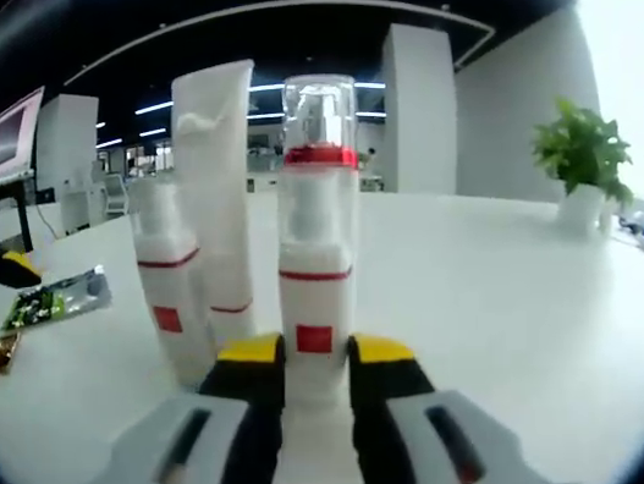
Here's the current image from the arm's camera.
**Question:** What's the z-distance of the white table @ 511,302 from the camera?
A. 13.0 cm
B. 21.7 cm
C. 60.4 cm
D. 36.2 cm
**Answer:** B

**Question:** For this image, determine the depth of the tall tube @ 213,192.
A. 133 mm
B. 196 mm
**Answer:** A

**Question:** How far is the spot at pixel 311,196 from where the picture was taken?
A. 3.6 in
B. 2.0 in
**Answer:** A

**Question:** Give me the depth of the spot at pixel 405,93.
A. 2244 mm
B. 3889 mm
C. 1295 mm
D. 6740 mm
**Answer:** A

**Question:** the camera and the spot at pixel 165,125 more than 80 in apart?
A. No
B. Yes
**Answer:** B

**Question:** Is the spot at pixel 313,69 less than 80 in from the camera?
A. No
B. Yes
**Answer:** A

